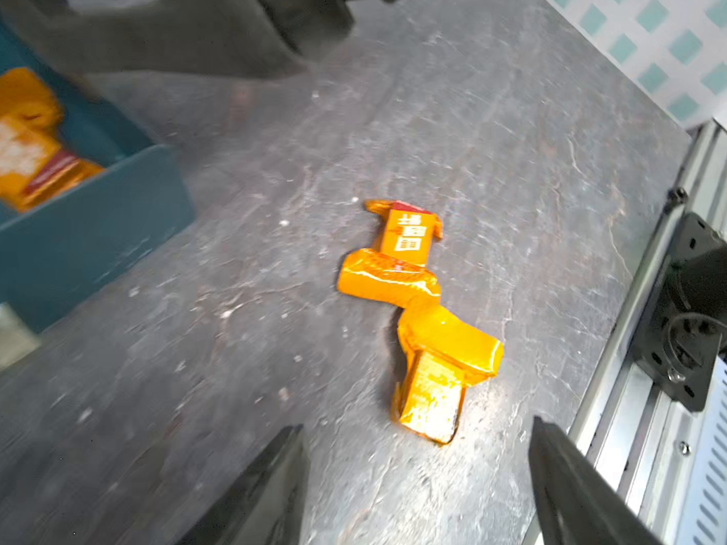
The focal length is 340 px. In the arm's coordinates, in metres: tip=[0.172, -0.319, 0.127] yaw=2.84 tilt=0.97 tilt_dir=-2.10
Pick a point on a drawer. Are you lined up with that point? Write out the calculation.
Drawer: at (51, 243)
Where the gripper would land, going straight down: (350, 442)
Offset right in the image ≈ -0.141 m
Offset up in the image ≈ 0.071 m
Image right, in the arm's axes = (cos(yaw), sin(yaw)) = (cos(2.84), sin(2.84)) = (-0.955, 0.297)
Image up, in the arm's axes = (-sin(yaw), cos(yaw)) = (-0.297, -0.955)
Move = offset right × image right + offset up × image up = -0.141 × (-0.955, 0.297) + 0.071 × (-0.297, -0.955) = (0.114, -0.110) m
Goal = tip + move = (0.172, -0.319) + (0.114, -0.110) = (0.286, -0.429) m
Distance to move = √(0.114² + (-0.110)²) = 0.158 m
Lined up (within 0.02 m)? 0.158 ≥ 0.02, so no
